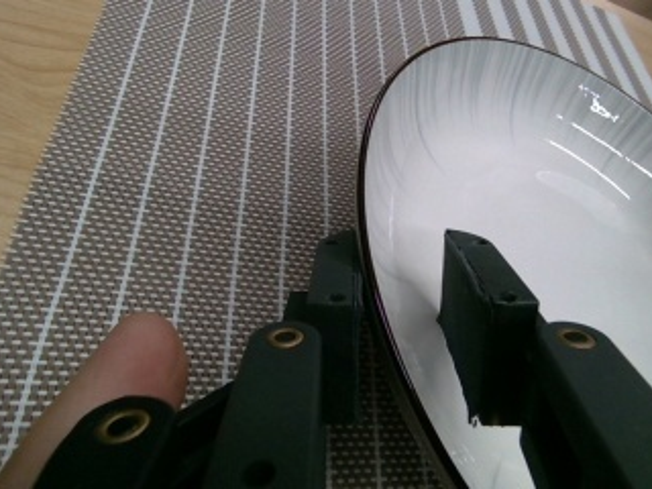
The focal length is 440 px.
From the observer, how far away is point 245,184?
0.133 meters

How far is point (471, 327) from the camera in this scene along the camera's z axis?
7.8 centimetres

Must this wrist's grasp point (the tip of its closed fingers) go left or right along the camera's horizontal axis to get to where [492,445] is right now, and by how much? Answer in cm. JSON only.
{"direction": "right", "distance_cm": 1.7}

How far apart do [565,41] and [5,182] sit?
0.283 meters

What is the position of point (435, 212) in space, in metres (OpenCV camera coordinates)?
(0.036, -0.010, 0.142)

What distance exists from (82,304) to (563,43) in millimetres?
278

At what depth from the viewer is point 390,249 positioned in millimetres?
117

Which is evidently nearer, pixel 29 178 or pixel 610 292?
pixel 29 178

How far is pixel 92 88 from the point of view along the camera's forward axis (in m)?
0.133

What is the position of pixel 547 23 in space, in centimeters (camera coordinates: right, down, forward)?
(13.4, -13.4, 25.6)

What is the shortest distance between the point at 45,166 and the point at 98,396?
72mm

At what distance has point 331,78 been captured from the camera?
0.550ft

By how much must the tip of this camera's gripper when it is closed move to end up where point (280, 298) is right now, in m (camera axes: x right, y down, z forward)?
(-0.031, 0.007, 0.007)

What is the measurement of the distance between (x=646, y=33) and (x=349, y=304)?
370 millimetres

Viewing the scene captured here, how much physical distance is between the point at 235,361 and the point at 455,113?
115mm

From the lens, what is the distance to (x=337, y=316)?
7.6cm

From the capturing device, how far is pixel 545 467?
6.2 cm

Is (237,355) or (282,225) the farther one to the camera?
(282,225)

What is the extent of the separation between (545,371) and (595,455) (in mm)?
16

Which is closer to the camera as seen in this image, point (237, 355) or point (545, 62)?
point (237, 355)

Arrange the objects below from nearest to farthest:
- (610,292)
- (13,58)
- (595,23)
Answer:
1. (13,58)
2. (610,292)
3. (595,23)

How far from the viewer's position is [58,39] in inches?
5.42

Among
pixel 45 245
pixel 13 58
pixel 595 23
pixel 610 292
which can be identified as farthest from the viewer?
pixel 595 23

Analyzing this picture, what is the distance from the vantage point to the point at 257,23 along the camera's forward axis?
16.9 cm

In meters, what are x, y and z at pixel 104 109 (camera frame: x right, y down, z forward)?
(-0.063, -0.039, 0.131)

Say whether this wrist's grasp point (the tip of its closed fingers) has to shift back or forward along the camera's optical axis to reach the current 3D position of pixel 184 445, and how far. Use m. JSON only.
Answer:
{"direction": "back", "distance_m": 0.049}

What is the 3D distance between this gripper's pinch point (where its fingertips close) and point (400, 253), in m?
0.011
